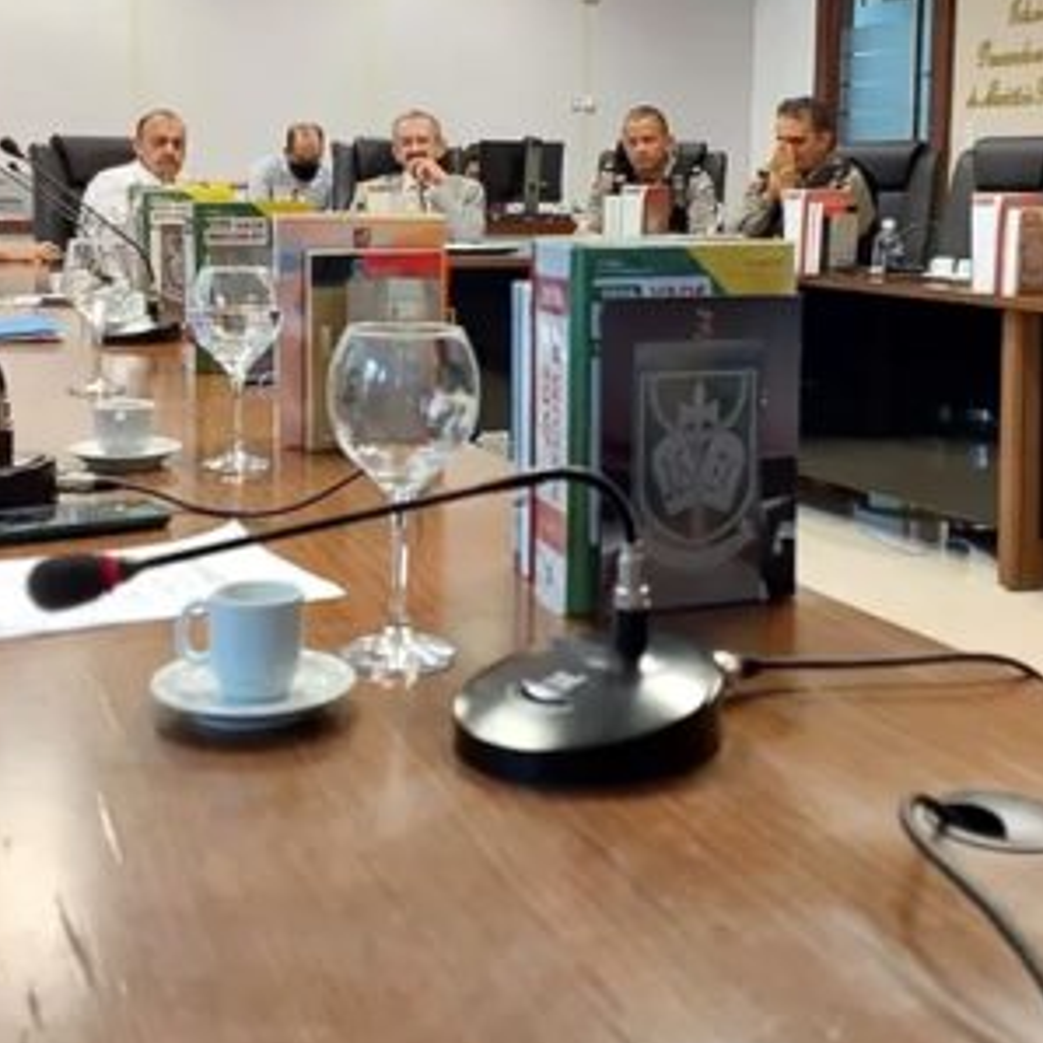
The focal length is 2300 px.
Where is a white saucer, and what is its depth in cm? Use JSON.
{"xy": [222, 715], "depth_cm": 119.2}
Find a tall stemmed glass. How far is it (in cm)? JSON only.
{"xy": [400, 456], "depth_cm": 136.2}
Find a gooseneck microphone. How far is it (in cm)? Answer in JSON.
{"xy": [533, 691], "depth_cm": 117.4}
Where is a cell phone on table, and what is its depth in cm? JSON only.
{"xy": [54, 523], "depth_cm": 161.4}
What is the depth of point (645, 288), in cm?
135.5
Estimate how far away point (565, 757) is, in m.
1.12
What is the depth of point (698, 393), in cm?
135.5
